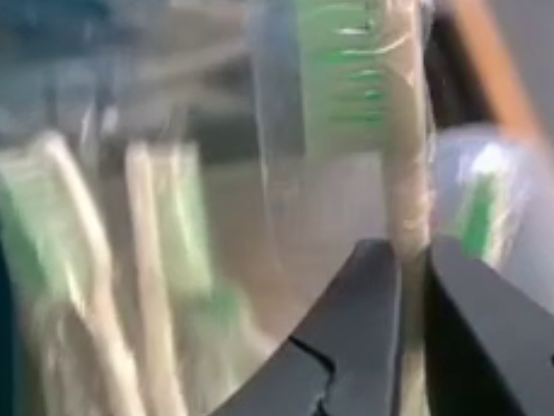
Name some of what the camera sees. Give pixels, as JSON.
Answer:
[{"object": "wrapped toothbrush", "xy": [356, 13]}]

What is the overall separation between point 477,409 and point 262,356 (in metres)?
0.098

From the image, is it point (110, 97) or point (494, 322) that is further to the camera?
point (110, 97)

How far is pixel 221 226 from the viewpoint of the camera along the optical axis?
0.547ft

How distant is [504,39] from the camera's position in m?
1.444

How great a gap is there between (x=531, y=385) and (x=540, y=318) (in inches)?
0.57

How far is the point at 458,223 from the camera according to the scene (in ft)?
0.636

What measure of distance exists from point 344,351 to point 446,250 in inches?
1.22

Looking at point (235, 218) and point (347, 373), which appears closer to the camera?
point (347, 373)

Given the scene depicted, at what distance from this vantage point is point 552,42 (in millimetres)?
1453

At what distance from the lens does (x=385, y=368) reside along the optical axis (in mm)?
69

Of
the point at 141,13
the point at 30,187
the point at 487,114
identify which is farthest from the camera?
the point at 487,114

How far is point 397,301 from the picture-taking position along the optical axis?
8.4cm

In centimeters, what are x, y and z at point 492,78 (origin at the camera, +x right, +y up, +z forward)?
(7.8, 4.7, 27.5)

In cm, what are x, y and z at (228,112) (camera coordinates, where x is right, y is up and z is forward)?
(-1.0, 2.1, 17.1)

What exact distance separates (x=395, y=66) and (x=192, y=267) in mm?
71

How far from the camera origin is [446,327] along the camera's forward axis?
8.3 centimetres

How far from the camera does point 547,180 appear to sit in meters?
0.189
